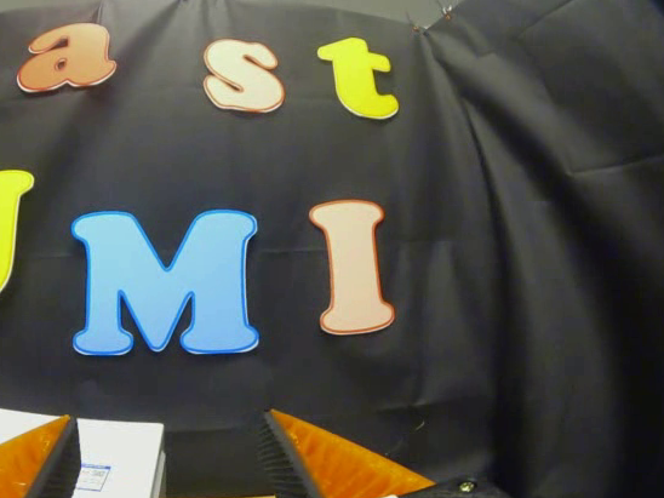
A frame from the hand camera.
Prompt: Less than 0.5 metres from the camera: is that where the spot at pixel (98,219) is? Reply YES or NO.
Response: NO.

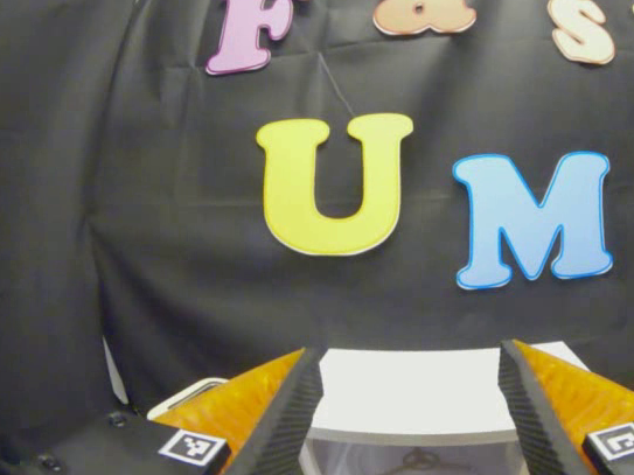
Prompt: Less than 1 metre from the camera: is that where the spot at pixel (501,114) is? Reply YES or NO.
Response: YES.

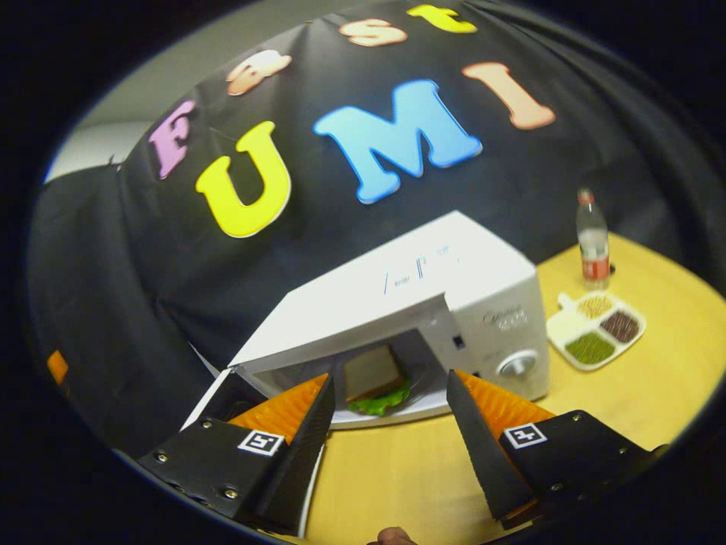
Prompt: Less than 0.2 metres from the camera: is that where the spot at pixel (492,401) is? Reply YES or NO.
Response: YES.

